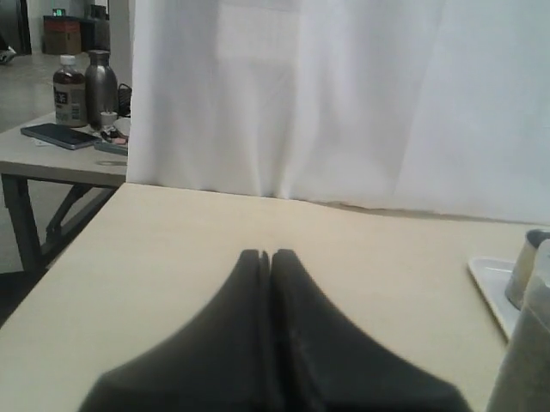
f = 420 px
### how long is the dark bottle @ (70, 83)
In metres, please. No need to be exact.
Approximately 0.16 metres.

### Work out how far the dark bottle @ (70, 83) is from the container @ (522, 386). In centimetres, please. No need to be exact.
Approximately 97 centimetres.

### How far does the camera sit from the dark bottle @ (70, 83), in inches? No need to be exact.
Approximately 37 inches.

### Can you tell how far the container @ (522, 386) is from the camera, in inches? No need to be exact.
Approximately 12 inches.

